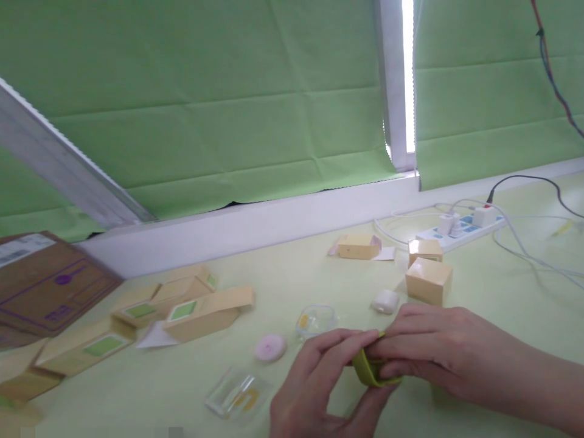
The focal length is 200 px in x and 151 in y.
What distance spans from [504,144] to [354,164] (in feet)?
1.545

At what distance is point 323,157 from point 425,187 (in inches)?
12.65

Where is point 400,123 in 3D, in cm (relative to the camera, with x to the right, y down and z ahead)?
(29.4, -35.2, 49.4)

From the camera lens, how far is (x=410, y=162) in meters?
0.543

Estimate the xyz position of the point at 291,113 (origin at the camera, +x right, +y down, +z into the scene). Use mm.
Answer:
(3, -349, 521)

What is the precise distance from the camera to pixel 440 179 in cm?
48.8

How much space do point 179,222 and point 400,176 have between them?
1.968 feet

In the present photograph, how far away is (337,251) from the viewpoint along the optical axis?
433mm

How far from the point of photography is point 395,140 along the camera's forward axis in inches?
20.45

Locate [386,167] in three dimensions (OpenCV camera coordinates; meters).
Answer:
(0.284, -0.209, 0.552)

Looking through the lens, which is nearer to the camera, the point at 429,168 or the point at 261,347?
the point at 261,347

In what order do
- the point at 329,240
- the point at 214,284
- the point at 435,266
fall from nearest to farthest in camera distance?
the point at 435,266 → the point at 214,284 → the point at 329,240

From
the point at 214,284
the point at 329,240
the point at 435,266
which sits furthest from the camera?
the point at 329,240

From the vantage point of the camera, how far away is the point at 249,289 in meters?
0.375

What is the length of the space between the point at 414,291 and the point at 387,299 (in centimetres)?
4.3

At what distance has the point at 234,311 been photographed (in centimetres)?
35.2

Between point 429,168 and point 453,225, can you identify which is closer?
point 453,225

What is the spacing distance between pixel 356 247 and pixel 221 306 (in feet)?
0.859

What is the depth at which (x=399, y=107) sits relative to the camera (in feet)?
1.551

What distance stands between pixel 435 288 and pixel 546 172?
2.583ft

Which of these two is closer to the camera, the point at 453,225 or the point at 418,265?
the point at 418,265

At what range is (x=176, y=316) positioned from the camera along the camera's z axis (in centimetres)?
34.7

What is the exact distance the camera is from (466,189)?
0.517 meters
